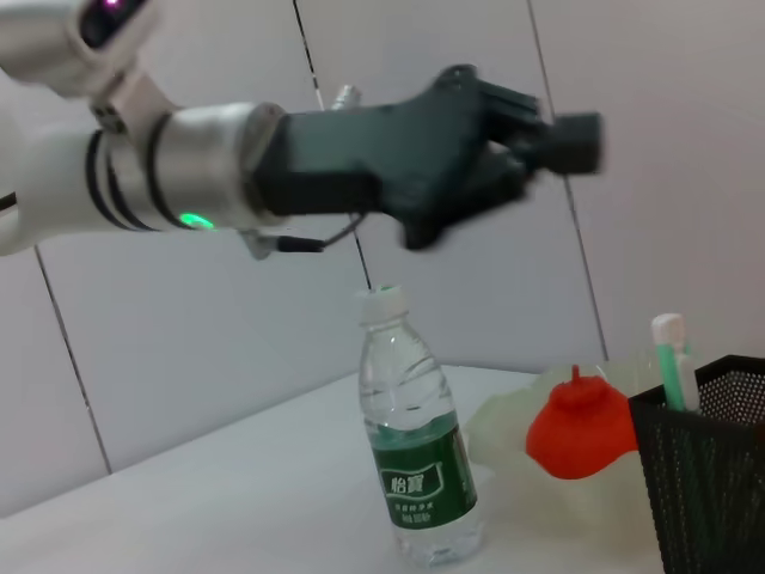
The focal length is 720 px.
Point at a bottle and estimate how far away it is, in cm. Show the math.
Pixel: (408, 403)
Endpoints: (368, 437), (456, 415)
Size in the image = √((456 − 368)² + (437 − 415)²) = 91 px
Actual size ≈ 5.8 cm
Depth = focal length × actual size / size in the image = 720 × 5.8 / 91 = 45.9 cm
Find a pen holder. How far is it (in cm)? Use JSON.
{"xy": [702, 460], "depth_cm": 32.1}
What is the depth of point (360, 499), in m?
0.600
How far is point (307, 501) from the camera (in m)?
0.627
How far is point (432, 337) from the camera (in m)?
0.985
